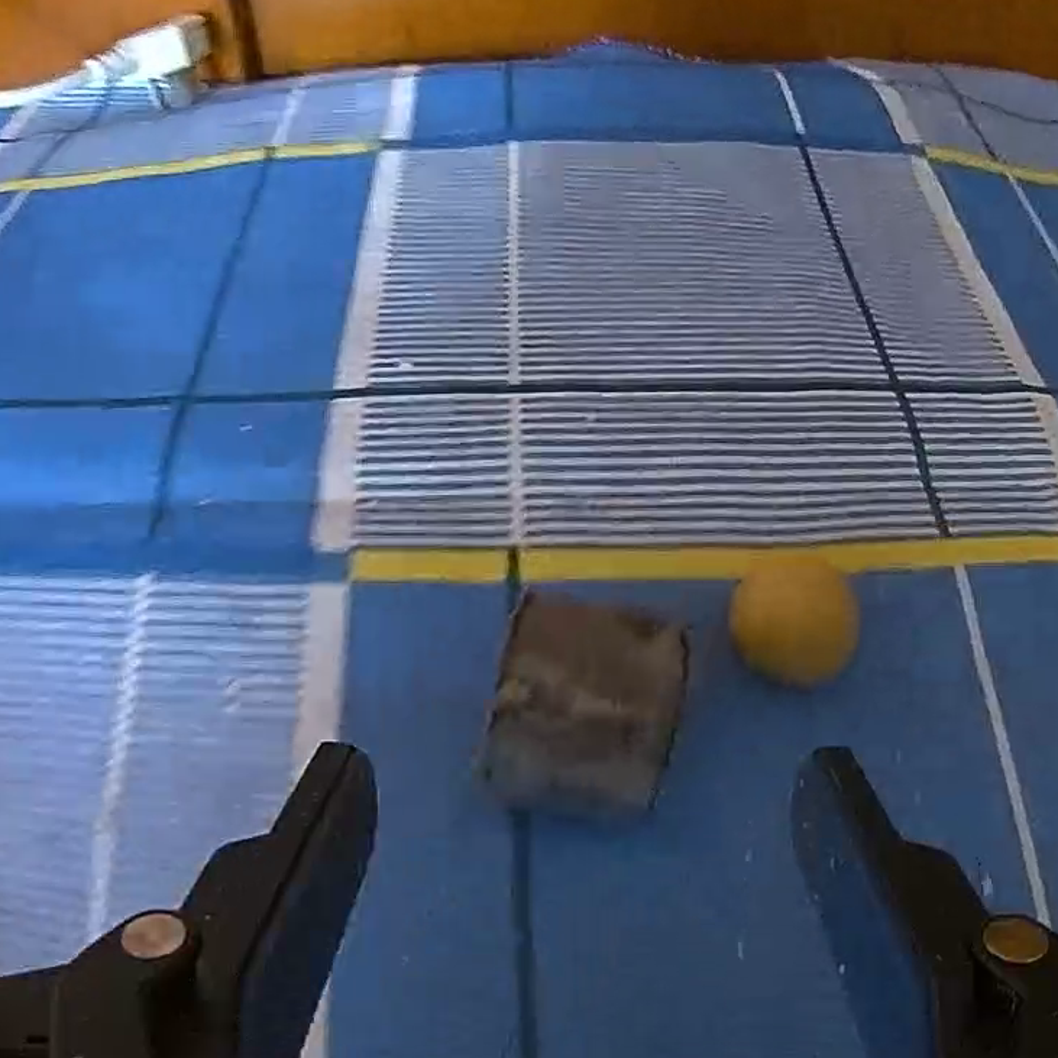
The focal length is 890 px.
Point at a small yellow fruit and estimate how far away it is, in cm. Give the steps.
Location: (792, 612)
Edge pixels: (790, 684), (798, 556)
Size in the image = sqrt((798 - 790)^2 + (684 - 556)^2) = 128 px
Real size: about 2.4 cm
Depth = focal length * real size / size in the image = 890 * 2.4 / 128 = 16.7 cm
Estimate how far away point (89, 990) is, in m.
0.062
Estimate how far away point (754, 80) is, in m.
0.286
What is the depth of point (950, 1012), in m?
0.066
